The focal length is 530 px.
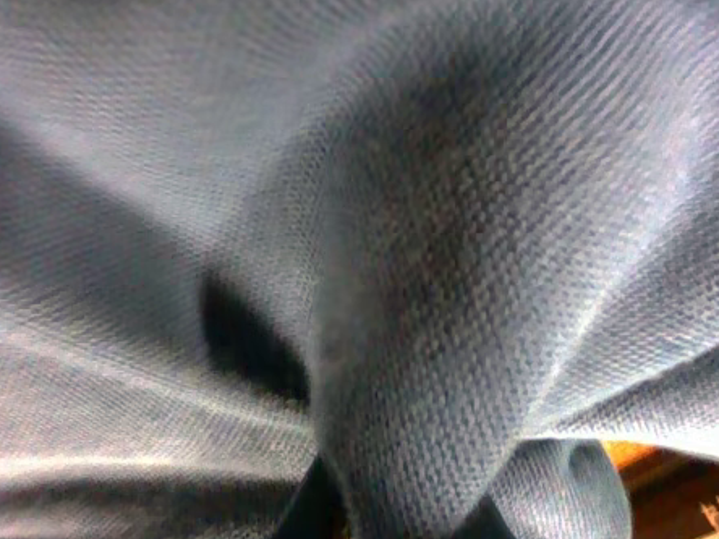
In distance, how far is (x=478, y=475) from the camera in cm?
6.8

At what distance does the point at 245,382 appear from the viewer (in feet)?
0.305

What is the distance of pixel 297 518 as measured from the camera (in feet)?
0.206

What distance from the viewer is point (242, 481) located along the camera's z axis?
11.1cm

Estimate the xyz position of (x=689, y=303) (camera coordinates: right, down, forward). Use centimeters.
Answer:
(4.7, 0.5, 7.1)

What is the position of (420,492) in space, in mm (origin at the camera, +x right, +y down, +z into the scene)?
(8, 29, 68)

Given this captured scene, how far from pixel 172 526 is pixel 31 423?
3.8cm

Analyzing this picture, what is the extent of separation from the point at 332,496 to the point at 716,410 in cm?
6.6

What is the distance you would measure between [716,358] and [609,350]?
0.96 inches

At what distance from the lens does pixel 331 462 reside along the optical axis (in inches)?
2.98

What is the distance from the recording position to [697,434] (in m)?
0.086

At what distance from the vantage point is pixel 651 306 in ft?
0.236

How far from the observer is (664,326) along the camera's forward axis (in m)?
0.072

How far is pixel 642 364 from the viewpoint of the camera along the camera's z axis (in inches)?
2.97

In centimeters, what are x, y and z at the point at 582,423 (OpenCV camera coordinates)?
(3.7, 2.6, 8.5)
